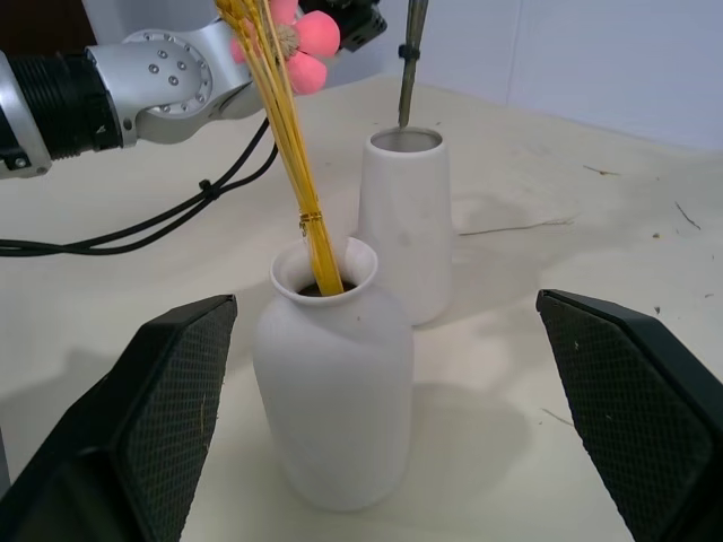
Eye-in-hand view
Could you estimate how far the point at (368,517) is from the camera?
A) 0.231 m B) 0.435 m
A
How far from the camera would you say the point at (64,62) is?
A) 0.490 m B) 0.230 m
B
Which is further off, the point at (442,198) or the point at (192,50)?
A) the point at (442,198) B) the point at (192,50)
A
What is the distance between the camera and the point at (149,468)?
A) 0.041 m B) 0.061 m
B
